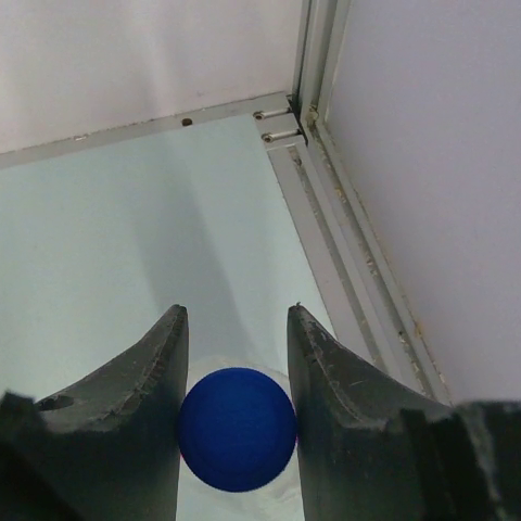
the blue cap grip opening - 0.027 m
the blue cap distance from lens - 0.105 m
